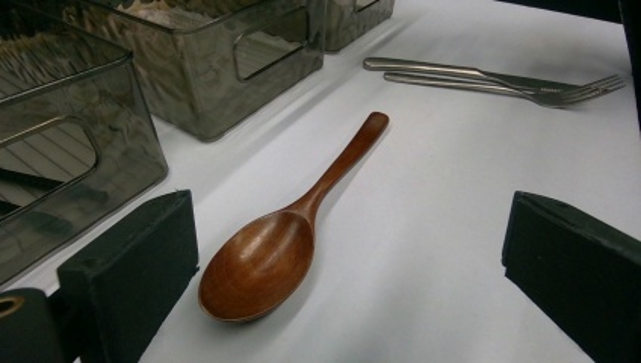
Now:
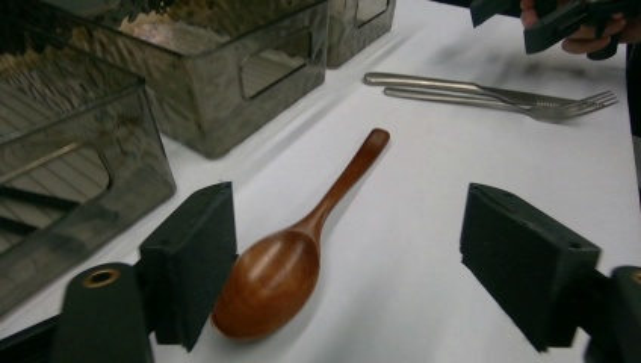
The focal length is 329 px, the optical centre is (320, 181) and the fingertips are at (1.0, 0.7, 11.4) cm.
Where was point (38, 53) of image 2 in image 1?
[30, 37]
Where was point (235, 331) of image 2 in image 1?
[225, 313]
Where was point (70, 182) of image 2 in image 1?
[53, 159]
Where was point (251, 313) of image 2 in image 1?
[242, 295]
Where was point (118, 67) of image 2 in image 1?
[105, 40]
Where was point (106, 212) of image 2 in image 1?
[94, 193]
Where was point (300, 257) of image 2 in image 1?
[294, 239]
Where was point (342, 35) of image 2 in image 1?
[341, 20]
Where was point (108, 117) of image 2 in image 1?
[92, 91]
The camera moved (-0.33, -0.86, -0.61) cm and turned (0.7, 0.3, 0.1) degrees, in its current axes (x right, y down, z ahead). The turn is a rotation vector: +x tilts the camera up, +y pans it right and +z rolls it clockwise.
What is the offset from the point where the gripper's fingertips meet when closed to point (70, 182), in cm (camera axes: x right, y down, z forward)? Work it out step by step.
Match in image 1: (53, 159)
Lens distortion: small, but the parallax is too slight for a reliable depth
Depth by eye ≈ 21.1 cm
Right of the camera ≈ -16.2 cm
Down from the camera ≈ 0.0 cm
From the fingertips = (right, down, depth) - fingertips = (-16.2, 0.0, 21.1) - (1.0, 0.7, 11.4) = (-17.2, -0.7, 9.7) cm
Would closing now pinch that exact spot? no
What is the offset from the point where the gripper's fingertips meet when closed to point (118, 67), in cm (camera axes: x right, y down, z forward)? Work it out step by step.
Match in image 1: (105, 40)
Lens distortion: small
Corrected for the turn = (105, 40) rotated by (-0.7, -0.3, -0.1) degrees = (103, 45)
Disparity in y = 45 - 67 = -22 px
Pixels from centre = 45 - 181 = -136 px
Depth = (focal length · move down - pixels from centre · move ahead) / disparity = (329 · (-0.86) - (-136) · (-0.61)) / (-22) = (-282.94 - 82.96) / (-22) = -365.9 / (-22) = 16.6 cm
Right of the camera = (x - centre x) · depth / focal length = (118 - 320) · 16.6 / 329 = -10.2 cm
Down from the camera = (y - centre y) · depth / focal length = (67 - 181) · 16.6 / 329 = -5.8 cm
From the fingertips = (right, down, depth) - fingertips = (-10.2, -5.8, 16.6) - (1.0, 0.7, 11.4) = (-11.2, -6.5, 5.2) cm
Would closing now pinch that exact spot? no
